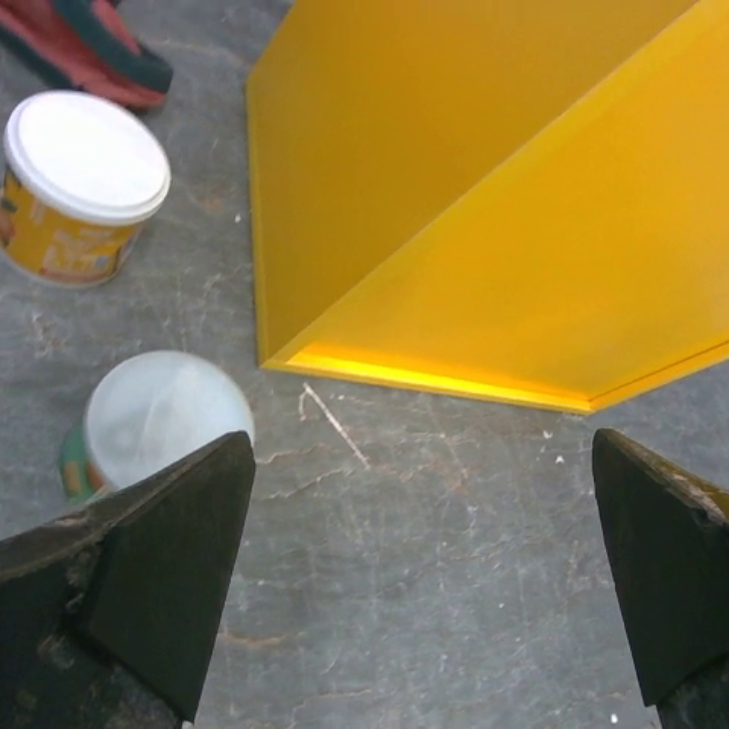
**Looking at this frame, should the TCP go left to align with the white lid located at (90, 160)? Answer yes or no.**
yes

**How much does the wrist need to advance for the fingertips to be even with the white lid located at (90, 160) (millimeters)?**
approximately 157 mm

